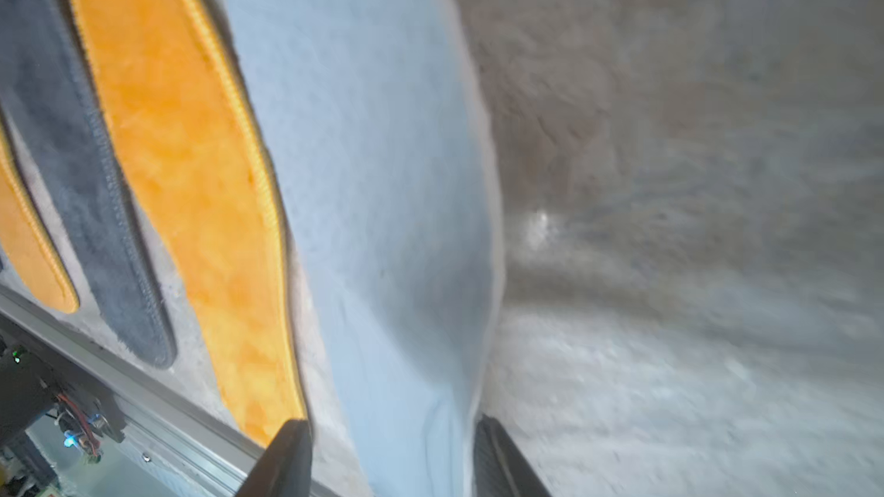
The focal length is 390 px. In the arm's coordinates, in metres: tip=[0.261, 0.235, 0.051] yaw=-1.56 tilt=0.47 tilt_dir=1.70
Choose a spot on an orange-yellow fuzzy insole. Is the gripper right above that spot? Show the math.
Orange-yellow fuzzy insole: pixel (177, 112)
Where the gripper would land: (447, 319)
Offset right in the image ≈ -0.098 m
Offset up in the image ≈ 0.051 m
Image right, in the arm's axes = (cos(yaw), sin(yaw)) = (cos(-1.56), sin(-1.56)) = (0.011, -1.000)
Image up, in the arm's axes = (-sin(yaw), cos(yaw)) = (1.000, 0.011)
Move = offset right × image right + offset up × image up = -0.098 × (0.011, -1.000) + 0.051 × (1.000, 0.011) = (0.050, 0.099) m
New position = tip + move = (0.261, 0.235) + (0.050, 0.099) = (0.311, 0.334) m
Length of the move = √(0.050² + 0.099²) = 0.111 m
Lined up (within 0.02 m)? 0.111 ≥ 0.02, so no
